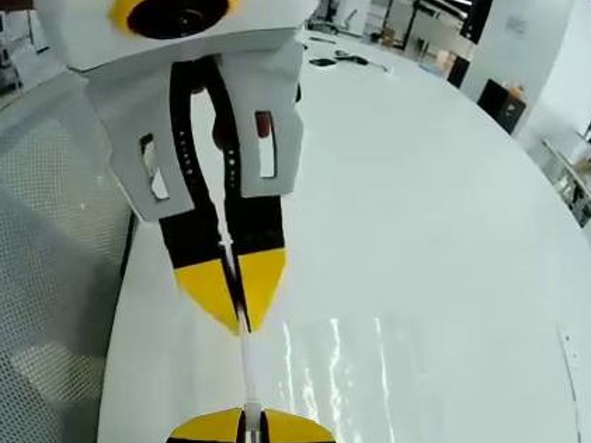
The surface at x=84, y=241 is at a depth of 21.3 centimetres.
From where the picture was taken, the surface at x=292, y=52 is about 10.3 centimetres away.
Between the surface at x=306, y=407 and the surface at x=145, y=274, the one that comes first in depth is the surface at x=306, y=407.
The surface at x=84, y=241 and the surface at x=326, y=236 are 22.9 centimetres apart.
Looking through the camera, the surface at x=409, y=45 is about 481.8 centimetres away.
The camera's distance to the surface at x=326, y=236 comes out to 29.5 centimetres.
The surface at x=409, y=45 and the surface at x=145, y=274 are 632.7 centimetres apart.
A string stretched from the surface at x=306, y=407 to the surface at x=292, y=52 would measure 20.9 centimetres.
